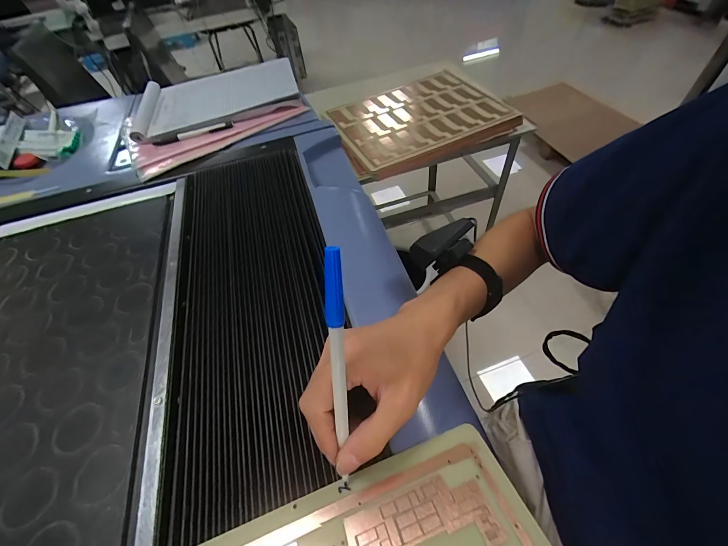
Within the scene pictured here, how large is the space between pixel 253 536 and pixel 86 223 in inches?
18.64

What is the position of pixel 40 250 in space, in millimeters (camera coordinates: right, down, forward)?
(-426, -29, 417)

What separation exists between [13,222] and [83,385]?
0.333 metres

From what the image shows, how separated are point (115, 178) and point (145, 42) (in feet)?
5.426

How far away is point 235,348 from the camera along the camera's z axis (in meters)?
0.318

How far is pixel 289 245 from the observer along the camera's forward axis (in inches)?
15.08

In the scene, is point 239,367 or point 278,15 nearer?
point 239,367

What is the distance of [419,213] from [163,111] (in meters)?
0.710

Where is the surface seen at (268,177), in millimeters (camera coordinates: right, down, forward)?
(-143, -144, 475)

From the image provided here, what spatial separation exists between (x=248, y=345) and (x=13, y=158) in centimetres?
65.8

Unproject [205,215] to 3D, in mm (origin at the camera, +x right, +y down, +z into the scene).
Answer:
(-220, -80, 439)

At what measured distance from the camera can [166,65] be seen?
5.590 feet

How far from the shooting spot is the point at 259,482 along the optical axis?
0.795 ft

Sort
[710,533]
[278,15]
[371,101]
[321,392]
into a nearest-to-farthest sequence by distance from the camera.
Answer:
[321,392], [710,533], [371,101], [278,15]

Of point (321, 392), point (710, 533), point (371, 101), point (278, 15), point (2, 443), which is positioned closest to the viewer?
point (321, 392)

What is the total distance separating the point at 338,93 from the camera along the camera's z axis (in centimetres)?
111.0

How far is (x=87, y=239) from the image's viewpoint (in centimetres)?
42.6

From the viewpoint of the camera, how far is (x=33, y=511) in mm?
244

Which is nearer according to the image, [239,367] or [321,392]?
[321,392]

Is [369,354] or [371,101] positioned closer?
[369,354]

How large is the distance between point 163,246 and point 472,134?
736mm

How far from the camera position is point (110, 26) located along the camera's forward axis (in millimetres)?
1798

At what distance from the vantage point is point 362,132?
83.8 cm
